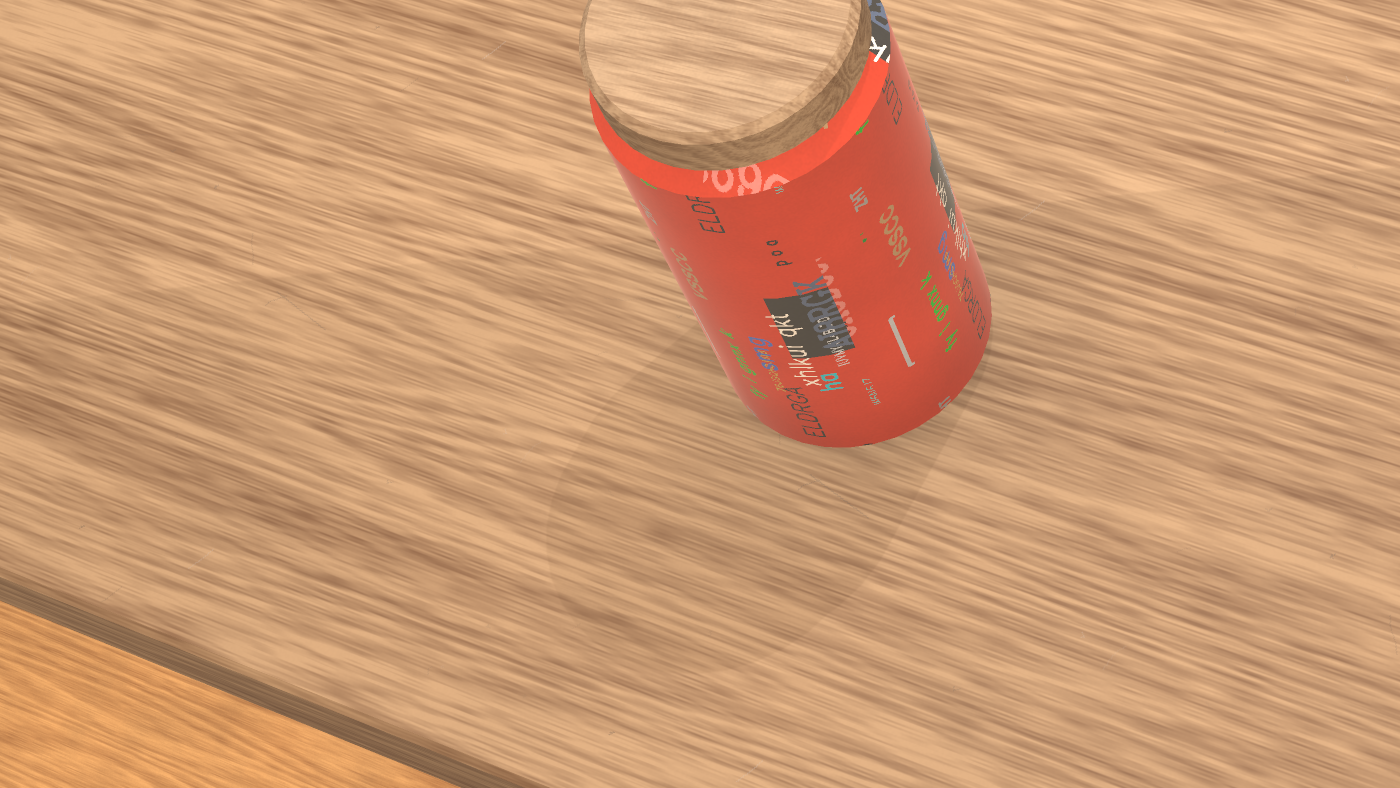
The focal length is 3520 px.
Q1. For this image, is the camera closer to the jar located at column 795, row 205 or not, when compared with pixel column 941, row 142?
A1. yes

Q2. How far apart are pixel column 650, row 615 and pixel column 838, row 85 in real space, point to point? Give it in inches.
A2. 7 in

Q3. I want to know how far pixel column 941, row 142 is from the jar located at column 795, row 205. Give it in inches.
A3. 6 in

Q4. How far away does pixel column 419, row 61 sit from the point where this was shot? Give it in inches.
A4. 39 in

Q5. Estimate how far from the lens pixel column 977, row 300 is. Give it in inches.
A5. 35 in

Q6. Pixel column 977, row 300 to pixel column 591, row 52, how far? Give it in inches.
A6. 6 in

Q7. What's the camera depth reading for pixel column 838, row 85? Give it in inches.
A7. 31 in

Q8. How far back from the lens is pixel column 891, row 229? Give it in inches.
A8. 33 in

